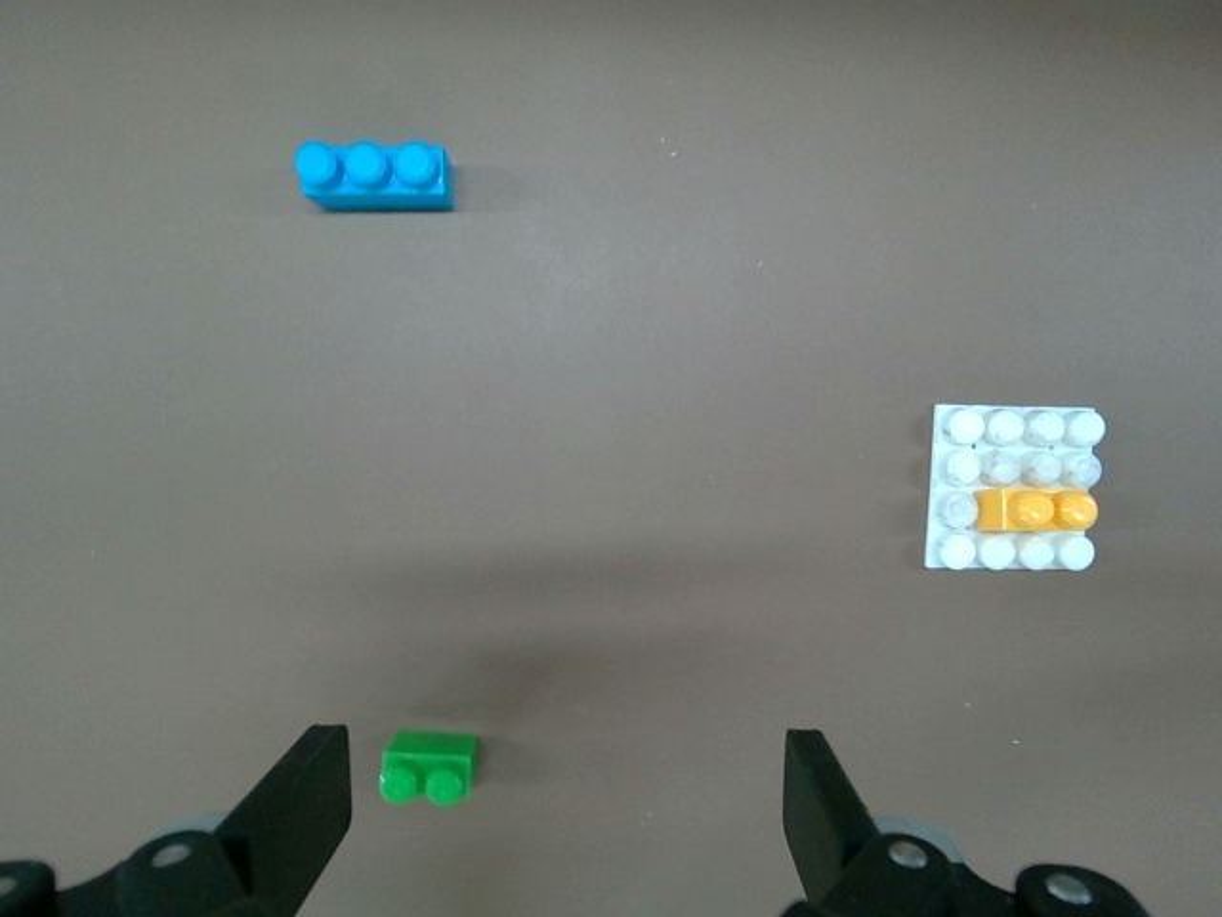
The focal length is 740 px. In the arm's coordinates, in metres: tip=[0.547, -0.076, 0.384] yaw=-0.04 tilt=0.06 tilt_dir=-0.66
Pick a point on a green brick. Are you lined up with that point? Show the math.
Green brick: pixel (422, 763)
Where the gripper would land: (579, 487)
Gap right in the picture ≈ -0.119 m
Gap up in the picture ≈ -0.193 m
Picture right, in the arm's axes = (cos(yaw), sin(yaw)) = (cos(-0.04), sin(-0.04)) = (0.999, -0.040)
Picture up, in the arm's axes = (-sin(yaw), cos(yaw)) = (0.040, 0.999)
Move = gap right * picture right + gap up * picture up = -0.119 * (0.999, -0.040) + (-0.193) * (0.040, 0.999) = (-0.127, -0.188) m
New position = tip + move = (0.547, -0.076) + (-0.127, -0.188) = (0.420, -0.264) m
Distance to move = sqrt((-0.127)^2 + (-0.188)^2) = 0.227 m
Lined up (within 0.02 m)? 0.227 >= 0.02, so no
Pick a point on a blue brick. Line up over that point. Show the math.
Blue brick: pixel (363, 176)
Where the gripper would land: (579, 487)
Gap right in the picture ≈ -0.133 m
Gap up in the picture ≈ 0.214 m
Picture right, in the arm's axes = (cos(yaw), sin(yaw)) = (cos(-0.04), sin(-0.04)) = (0.999, -0.040)
Picture up, in the arm's axes = (-sin(yaw), cos(yaw)) = (0.040, 0.999)
Move = gap right * picture right + gap up * picture up = -0.133 * (0.999, -0.040) + 0.214 * (0.040, 0.999) = (-0.124, 0.219) m
New position = tip + move = (0.547, -0.076) + (-0.124, 0.219) = (0.423, 0.143) m
Distance to move = sqrt((-0.124)^2 + 0.219^2) = 0.252 m
Lined up before moving (within 0.02 m)? 0.252 >= 0.02, so no
